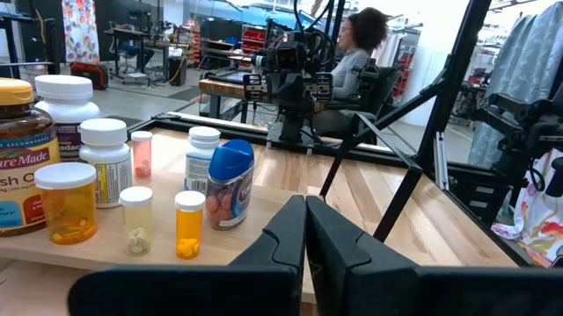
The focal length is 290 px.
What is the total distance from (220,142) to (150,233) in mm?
450

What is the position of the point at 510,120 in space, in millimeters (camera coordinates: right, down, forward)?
(601, -105, 745)

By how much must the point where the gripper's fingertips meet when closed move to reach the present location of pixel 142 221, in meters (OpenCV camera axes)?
(-0.135, 0.036, 0.142)

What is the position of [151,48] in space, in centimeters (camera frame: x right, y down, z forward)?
(-227.4, -193.1, 488.5)

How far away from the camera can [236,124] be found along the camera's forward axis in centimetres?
84.6

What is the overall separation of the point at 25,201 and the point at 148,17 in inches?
211.24

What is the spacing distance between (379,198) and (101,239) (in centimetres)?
45.8

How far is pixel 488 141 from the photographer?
2749 millimetres

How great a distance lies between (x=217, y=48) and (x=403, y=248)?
5.127 m

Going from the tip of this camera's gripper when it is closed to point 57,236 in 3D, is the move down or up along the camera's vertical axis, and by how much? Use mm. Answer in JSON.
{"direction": "down", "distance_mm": 51}

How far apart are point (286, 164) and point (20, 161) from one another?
46.1cm

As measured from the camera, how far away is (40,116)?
26.2cm

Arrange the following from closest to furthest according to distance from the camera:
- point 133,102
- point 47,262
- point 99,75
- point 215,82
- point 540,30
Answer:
point 47,262 < point 215,82 < point 540,30 < point 133,102 < point 99,75

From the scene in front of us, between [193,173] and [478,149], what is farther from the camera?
[478,149]

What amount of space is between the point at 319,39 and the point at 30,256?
1.772 ft

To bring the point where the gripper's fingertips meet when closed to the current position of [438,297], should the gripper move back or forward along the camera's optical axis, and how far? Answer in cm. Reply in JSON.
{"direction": "back", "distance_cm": 7.4}

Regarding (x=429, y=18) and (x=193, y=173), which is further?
(x=429, y=18)

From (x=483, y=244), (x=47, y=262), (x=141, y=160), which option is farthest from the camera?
(x=483, y=244)

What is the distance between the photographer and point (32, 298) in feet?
0.828

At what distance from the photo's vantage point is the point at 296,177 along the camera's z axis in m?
0.584

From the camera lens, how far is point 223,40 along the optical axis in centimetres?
490.9

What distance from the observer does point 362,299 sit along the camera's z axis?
0.170ft

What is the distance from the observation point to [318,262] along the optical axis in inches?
3.31

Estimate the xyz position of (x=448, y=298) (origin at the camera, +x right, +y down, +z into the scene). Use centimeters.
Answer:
(2.1, 1.7, 3.5)

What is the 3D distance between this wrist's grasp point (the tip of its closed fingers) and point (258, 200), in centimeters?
28.7

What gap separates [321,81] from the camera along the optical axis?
559 millimetres

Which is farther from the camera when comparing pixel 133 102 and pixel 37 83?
pixel 133 102
